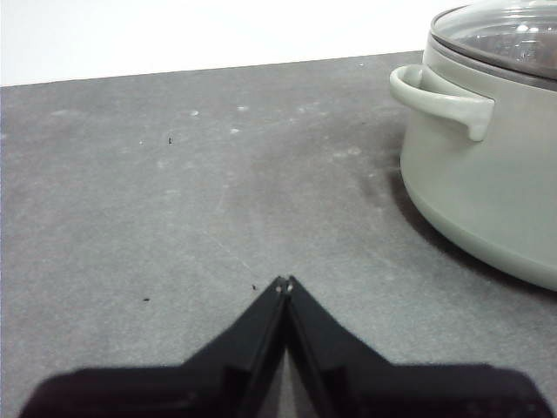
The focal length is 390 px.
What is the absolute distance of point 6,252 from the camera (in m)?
0.309

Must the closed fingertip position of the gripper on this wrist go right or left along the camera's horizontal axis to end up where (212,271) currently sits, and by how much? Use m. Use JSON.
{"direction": "left", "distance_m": 0.052}

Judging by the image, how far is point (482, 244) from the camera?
0.254 metres

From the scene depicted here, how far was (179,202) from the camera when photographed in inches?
14.05

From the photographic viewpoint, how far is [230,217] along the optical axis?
0.338 m

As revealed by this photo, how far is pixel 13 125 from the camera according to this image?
0.512m

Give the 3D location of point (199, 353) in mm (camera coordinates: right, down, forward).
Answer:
(-18, 31, 84)

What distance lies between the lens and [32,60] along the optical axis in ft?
2.099

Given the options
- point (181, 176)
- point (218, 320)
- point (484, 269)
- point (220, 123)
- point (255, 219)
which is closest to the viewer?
point (218, 320)

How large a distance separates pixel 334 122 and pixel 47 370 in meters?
0.384

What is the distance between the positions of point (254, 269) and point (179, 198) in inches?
4.75

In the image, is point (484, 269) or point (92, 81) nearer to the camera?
point (484, 269)

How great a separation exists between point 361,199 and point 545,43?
198 millimetres

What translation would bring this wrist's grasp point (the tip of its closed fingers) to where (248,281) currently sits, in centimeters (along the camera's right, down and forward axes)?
(-2.6, 2.4, 14.4)

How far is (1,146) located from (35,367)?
13.41 inches

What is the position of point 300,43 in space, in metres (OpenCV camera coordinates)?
(0.027, -0.289, 0.691)

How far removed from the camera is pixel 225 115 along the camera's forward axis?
516 millimetres

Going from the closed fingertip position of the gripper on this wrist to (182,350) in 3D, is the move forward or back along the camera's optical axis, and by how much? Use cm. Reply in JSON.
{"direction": "forward", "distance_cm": 10.1}

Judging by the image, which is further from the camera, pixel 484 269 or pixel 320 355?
pixel 484 269

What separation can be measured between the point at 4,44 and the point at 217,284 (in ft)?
1.995

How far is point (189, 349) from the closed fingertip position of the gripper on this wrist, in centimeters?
12.9

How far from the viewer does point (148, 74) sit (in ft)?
2.207

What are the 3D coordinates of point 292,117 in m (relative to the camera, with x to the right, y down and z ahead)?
(0.010, -0.117, 0.503)

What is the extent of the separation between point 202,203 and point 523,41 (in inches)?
12.07

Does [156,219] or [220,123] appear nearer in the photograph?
[156,219]

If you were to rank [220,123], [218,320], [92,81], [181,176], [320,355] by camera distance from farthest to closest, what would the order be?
[92,81] > [220,123] > [181,176] > [218,320] > [320,355]

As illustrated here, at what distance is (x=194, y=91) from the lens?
0.599 m
